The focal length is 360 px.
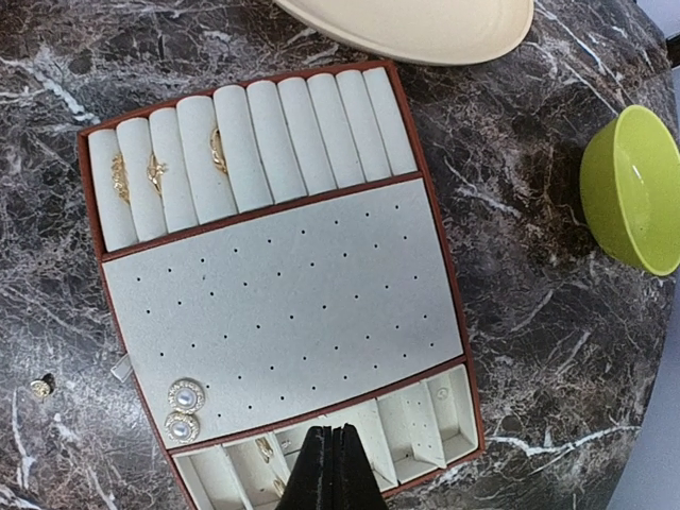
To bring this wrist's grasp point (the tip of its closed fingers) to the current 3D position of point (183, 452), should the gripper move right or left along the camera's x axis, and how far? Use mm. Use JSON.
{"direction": "left", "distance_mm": 67}

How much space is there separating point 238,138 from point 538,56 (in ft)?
0.733

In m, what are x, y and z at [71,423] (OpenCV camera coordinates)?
(-0.140, 0.091, 0.148)

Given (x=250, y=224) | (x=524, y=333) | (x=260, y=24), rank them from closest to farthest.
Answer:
(x=250, y=224)
(x=260, y=24)
(x=524, y=333)

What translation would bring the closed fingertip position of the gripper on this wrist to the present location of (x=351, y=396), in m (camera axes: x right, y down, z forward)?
(0.009, 0.011, 0.061)

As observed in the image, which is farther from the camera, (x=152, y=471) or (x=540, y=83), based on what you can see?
(x=540, y=83)

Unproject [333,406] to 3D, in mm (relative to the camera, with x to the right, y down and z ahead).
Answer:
(1, 67, 153)

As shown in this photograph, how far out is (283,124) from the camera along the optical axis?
5.98 inches

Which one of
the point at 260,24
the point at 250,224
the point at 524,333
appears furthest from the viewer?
the point at 524,333

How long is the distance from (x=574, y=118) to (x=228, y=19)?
24.3 centimetres

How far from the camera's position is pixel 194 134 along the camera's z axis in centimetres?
14.3

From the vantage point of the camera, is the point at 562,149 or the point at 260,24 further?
the point at 562,149

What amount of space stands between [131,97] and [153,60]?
0.024m

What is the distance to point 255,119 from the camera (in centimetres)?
14.9

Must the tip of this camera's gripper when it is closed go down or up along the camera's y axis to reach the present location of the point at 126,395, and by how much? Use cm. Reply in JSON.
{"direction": "down", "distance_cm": 1.9}

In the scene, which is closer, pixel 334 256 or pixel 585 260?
pixel 334 256

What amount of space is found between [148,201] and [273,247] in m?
0.058

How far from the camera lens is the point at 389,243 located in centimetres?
15.9

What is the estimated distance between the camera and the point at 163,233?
0.468ft

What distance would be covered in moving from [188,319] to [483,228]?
0.528ft

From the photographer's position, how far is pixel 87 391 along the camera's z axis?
5.96 inches

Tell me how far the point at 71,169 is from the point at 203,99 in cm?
8.2

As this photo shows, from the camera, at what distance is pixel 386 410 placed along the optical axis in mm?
173

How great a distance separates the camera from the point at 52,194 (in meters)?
0.150

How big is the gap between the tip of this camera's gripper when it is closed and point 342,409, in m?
0.063

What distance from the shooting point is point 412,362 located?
160 mm

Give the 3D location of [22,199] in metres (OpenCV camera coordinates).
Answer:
(-0.165, -0.030, 0.146)
